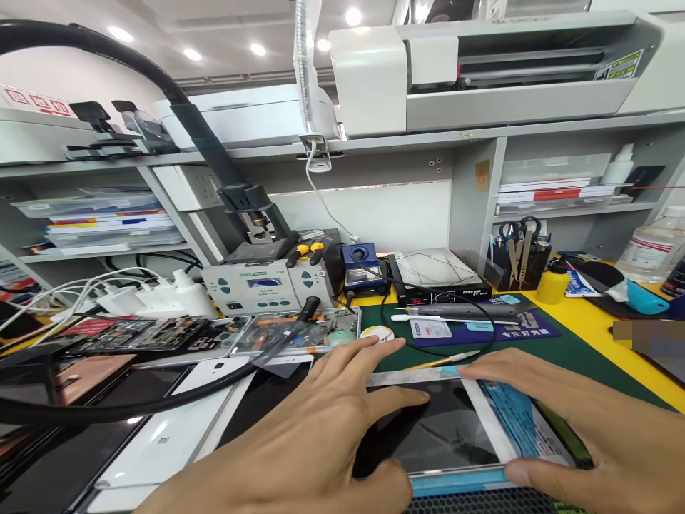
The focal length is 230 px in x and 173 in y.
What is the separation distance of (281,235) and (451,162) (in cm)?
41.6

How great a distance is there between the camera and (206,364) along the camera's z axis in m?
0.333

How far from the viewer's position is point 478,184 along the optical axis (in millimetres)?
375

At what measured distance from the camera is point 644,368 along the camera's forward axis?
20.5cm

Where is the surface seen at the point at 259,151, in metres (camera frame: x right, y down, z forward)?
(-0.118, -0.207, 0.362)

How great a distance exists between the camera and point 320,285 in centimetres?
38.1

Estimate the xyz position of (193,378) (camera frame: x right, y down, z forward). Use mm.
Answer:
(-176, 195, 311)

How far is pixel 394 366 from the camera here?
0.275m

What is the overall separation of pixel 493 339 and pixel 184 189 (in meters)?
0.535

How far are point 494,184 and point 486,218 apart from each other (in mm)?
75

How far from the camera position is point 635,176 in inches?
13.50

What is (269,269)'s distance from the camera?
0.376 m

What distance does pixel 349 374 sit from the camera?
184 mm

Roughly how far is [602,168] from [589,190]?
0.057 meters

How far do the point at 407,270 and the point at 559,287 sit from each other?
25.3cm

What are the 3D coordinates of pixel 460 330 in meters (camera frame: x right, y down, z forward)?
(0.173, 0.142, 0.310)

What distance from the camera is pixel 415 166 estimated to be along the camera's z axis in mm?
496

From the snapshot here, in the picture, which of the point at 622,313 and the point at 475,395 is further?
the point at 622,313

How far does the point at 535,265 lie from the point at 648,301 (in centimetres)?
14.8
